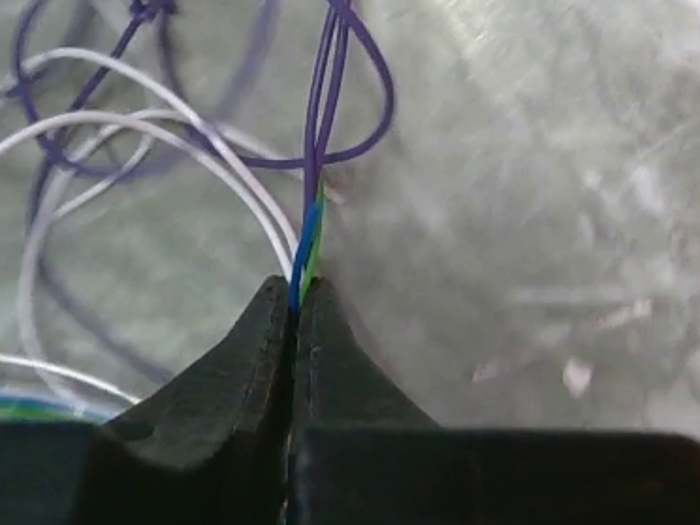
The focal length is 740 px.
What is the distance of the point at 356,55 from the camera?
15.4cm

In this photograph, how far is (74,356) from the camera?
17.4 centimetres

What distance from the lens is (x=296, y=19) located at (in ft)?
0.502

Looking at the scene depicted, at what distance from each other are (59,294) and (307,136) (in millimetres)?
69

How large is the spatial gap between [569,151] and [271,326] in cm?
7.7

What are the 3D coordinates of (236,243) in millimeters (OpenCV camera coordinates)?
(-25, -4, 164)

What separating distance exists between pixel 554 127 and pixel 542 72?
0.011 meters

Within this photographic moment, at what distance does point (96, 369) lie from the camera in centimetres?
17.4

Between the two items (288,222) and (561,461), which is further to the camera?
(288,222)

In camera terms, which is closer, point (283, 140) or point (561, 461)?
point (561, 461)

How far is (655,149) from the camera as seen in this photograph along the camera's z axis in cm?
15.2

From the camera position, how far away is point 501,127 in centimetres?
15.4

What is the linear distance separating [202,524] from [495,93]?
0.122m

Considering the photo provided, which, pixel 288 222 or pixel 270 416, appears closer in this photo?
pixel 270 416

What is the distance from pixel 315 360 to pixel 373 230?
0.065m

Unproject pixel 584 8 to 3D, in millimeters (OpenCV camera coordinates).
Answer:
(47, -52, 148)

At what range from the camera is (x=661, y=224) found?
0.509 feet

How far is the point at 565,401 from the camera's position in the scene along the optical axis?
0.165m

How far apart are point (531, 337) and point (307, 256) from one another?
0.169 ft

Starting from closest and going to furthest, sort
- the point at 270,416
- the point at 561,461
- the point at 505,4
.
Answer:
the point at 561,461, the point at 270,416, the point at 505,4

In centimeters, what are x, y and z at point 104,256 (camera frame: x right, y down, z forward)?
(-5.6, -0.1, 16.8)

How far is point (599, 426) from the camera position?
0.165m

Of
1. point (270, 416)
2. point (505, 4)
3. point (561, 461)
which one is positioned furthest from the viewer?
point (505, 4)
